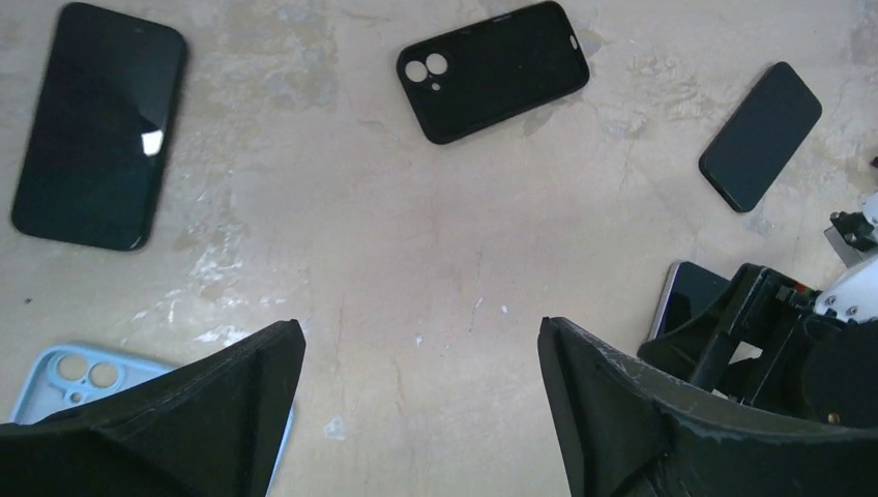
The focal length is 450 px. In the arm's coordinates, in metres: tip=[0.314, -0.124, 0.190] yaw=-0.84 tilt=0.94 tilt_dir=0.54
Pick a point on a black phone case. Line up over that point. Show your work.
Black phone case: at (514, 56)
Where the gripper would land: (370, 308)
Gap right in the picture ≈ 0.108 m
Gap up in the picture ≈ 0.199 m
Picture right, in the arm's axes = (cos(yaw), sin(yaw)) = (cos(-0.84), sin(-0.84)) = (0.667, -0.745)
Picture up, in the arm's axes = (-sin(yaw), cos(yaw)) = (0.745, 0.667)
Move = gap right × picture right + gap up × picture up = 0.108 × (0.667, -0.745) + 0.199 × (0.745, 0.667) = (0.220, 0.052) m
Target = tip + move = (0.314, -0.124) + (0.220, 0.052) = (0.534, -0.072) m
Distance to move = √(0.220² + 0.052²) = 0.226 m
Lined up before moving (within 0.02 m)? 0.226 ≥ 0.02, so no
